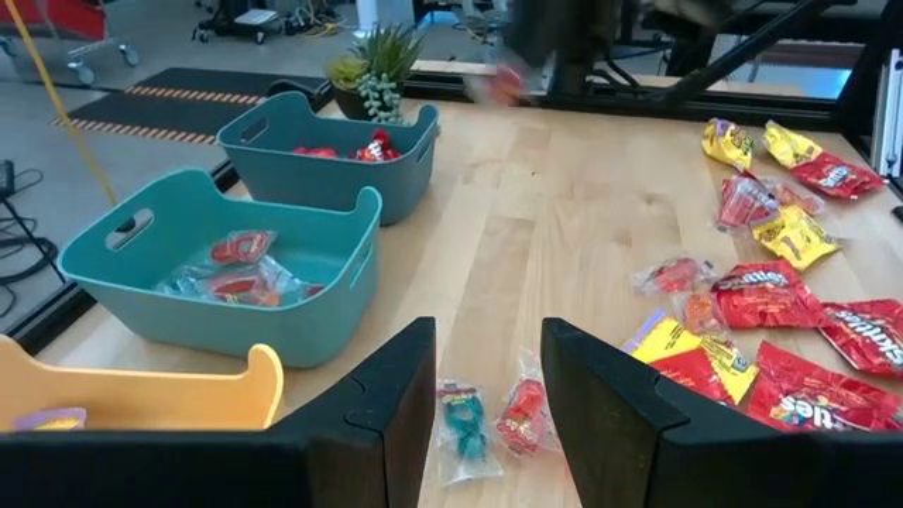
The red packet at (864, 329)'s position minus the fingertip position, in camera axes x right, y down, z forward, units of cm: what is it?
(29.0, 3.3, 22.2)

